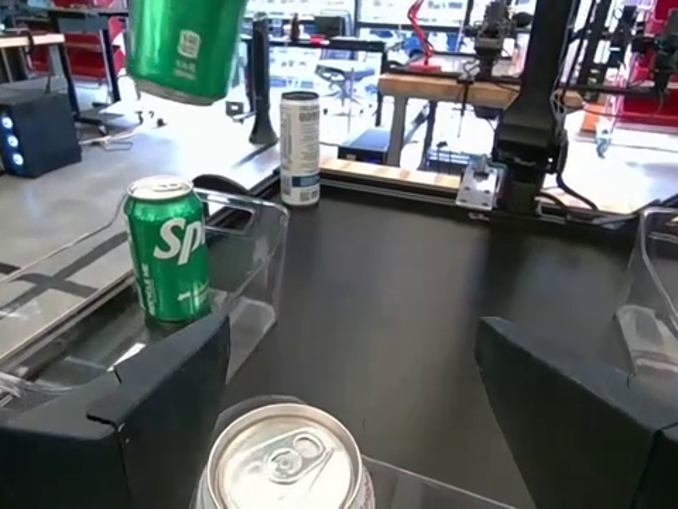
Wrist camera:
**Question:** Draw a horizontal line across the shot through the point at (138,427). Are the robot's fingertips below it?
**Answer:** No.

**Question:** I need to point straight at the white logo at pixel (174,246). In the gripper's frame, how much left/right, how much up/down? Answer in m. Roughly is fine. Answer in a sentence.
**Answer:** It's 0.13 metres left and 0.07 metres down.

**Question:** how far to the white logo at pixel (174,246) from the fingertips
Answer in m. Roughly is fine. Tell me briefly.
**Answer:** 0.30 metres away.

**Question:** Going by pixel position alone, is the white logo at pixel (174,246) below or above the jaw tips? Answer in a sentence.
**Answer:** The white logo at pixel (174,246) appears above the jaw tips in the camera image.

